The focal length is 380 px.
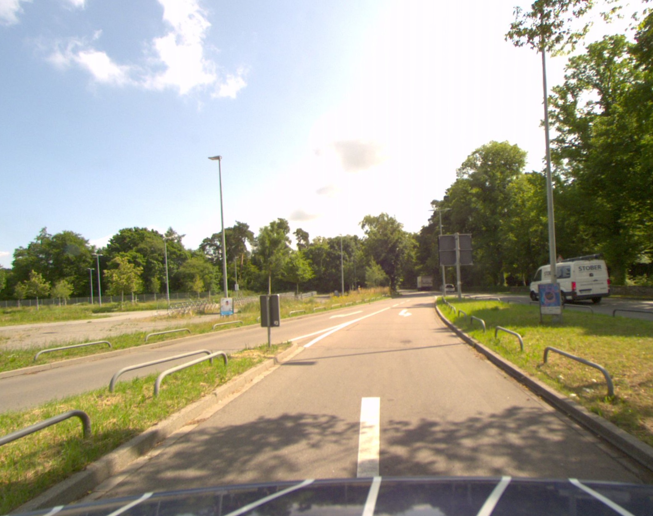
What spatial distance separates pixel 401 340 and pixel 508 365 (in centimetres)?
466

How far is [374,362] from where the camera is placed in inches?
317

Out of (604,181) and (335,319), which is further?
(604,181)

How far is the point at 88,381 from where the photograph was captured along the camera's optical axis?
8293 mm

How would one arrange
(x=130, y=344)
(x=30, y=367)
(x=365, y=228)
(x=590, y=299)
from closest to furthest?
(x=30, y=367) < (x=130, y=344) < (x=590, y=299) < (x=365, y=228)

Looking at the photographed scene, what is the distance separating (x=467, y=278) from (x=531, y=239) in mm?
28488

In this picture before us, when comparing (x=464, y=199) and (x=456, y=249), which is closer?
(x=456, y=249)

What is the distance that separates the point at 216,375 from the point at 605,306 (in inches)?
749

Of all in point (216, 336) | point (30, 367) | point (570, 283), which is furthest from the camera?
point (570, 283)

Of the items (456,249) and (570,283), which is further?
(456,249)

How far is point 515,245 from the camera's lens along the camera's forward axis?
46.1 metres

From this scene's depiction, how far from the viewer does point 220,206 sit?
68.6 feet

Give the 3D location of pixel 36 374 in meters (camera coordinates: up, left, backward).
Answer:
(-2.67, 6.42, -9.47)

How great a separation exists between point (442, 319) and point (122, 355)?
37.1 ft

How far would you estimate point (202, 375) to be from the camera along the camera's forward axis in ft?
22.3

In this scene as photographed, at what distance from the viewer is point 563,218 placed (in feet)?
104

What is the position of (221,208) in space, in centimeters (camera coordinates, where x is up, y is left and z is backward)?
(246, 515, -2089)

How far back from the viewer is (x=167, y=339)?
13.8m

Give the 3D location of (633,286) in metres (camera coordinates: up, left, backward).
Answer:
(-1.98, -21.93, -24.32)

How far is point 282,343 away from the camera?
1164 centimetres

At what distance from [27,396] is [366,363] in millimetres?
6134

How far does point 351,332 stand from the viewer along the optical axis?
522 inches

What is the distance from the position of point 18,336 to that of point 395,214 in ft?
176
